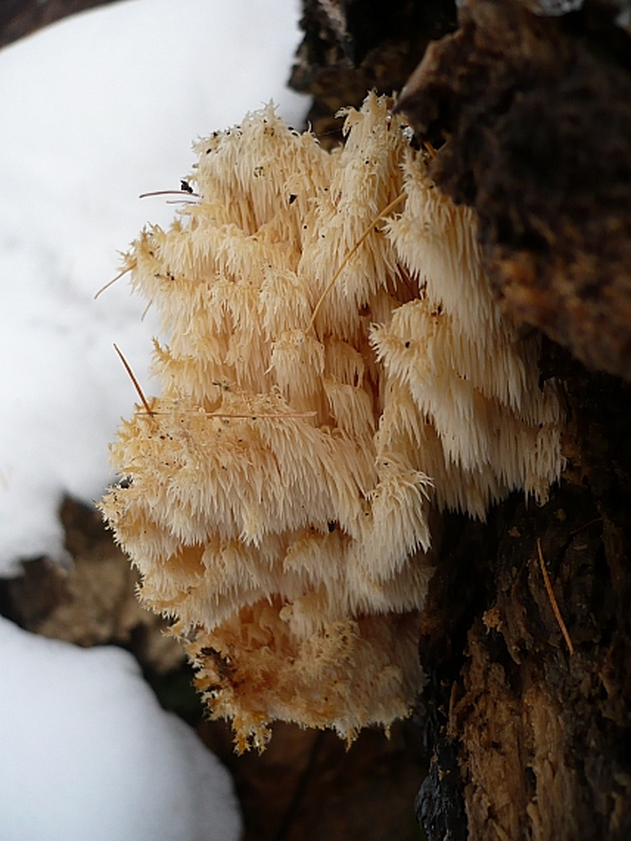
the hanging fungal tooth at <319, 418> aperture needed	12 cm
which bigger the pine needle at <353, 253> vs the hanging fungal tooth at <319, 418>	the hanging fungal tooth
